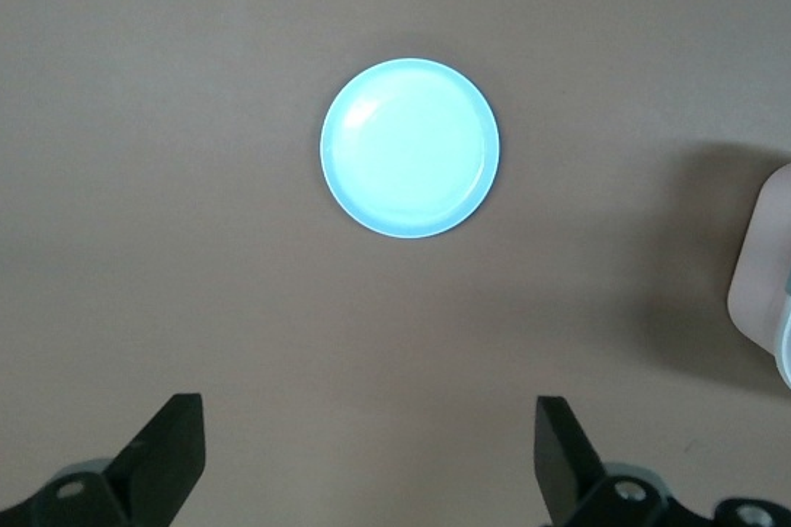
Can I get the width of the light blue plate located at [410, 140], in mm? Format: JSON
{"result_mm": 185}

